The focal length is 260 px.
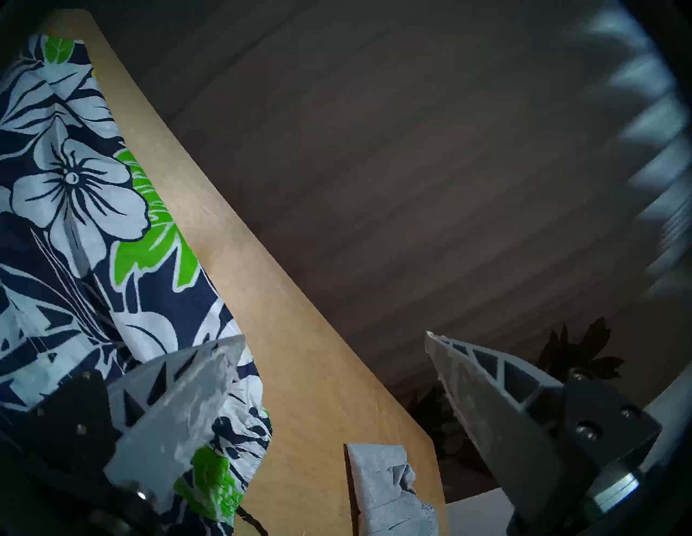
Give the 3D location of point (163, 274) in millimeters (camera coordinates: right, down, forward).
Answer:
(-138, 6, 193)

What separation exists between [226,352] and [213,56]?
92.7 cm

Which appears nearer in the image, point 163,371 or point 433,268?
point 163,371

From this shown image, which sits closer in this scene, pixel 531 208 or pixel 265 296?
pixel 265 296

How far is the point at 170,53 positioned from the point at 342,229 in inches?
30.96

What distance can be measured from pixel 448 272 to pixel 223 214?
0.875 metres

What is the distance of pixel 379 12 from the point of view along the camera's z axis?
0.624 metres

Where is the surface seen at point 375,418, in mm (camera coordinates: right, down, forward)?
(63, 277, 458)

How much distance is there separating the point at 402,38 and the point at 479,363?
905mm

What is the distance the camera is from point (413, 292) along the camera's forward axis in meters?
1.048

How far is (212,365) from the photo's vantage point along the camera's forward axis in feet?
0.283

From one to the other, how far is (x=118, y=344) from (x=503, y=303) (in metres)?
1.261

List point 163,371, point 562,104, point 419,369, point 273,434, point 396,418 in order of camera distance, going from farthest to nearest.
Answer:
point 419,369
point 562,104
point 396,418
point 273,434
point 163,371

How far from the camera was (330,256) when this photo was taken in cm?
97.7

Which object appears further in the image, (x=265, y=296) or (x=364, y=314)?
(x=364, y=314)

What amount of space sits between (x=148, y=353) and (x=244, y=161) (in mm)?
795

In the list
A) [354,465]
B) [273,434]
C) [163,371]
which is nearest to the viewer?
[163,371]

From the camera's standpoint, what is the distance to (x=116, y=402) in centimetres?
5.5

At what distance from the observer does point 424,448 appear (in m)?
0.598

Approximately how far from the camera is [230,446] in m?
0.182

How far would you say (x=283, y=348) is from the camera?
13.10 inches

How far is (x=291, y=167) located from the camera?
83.3cm

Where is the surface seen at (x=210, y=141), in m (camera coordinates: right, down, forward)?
(-0.415, -0.397, 0.790)
